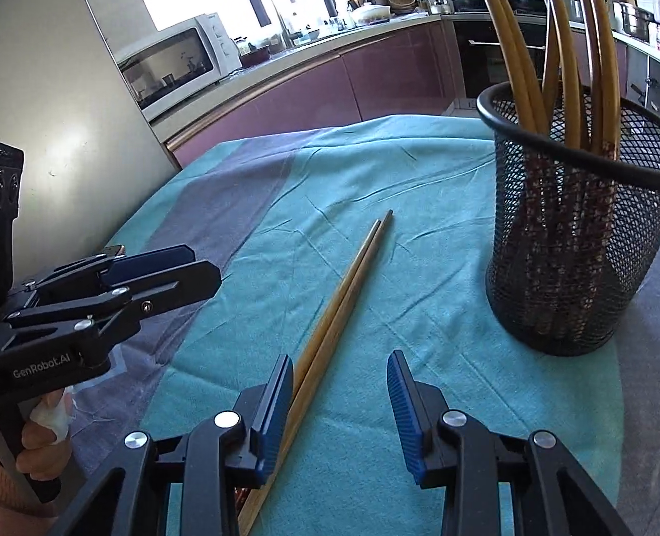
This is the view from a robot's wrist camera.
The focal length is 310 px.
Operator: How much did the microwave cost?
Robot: Can't tell from the photo
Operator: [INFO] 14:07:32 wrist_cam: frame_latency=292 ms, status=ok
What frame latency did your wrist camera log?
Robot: 292 ms
Operator: Pixel (448,332): less than 10 centimetres from camera? Write 1 for yes and 0 for no.
Robot: 0
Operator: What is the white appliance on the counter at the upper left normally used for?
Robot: Heating food
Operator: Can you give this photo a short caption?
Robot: Gripper reaching over a kitchen table
Operator: Say the depth of the teal cloth located at (387,517). In cm, please. Tell me briefly.
Robot: 8.6 centimetres from the camera.
